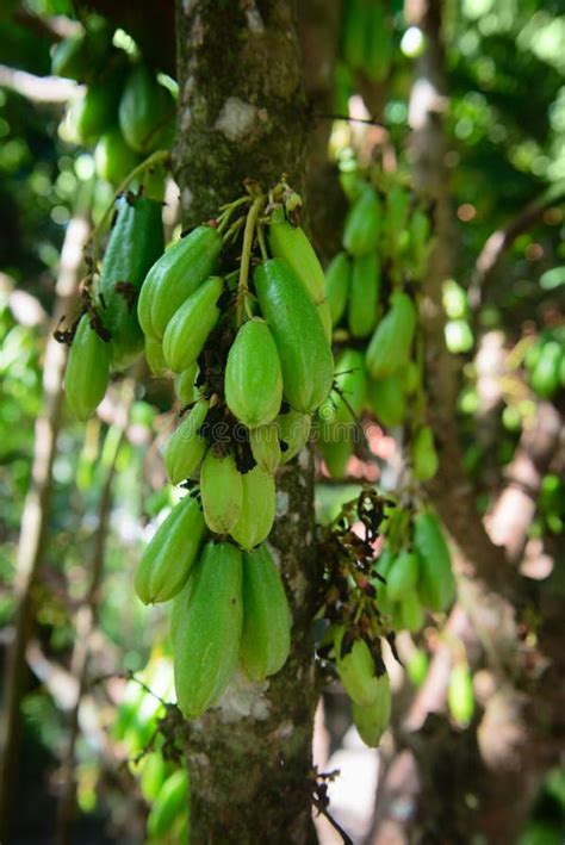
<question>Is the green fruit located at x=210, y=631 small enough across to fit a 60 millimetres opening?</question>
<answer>Yep</answer>
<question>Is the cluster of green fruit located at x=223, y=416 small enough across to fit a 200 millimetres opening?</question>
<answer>Yep</answer>
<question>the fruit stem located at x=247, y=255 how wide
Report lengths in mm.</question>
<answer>4 millimetres</answer>
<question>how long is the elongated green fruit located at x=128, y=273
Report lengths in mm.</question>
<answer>79 millimetres</answer>
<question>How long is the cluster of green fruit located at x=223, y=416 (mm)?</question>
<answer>192 millimetres</answer>
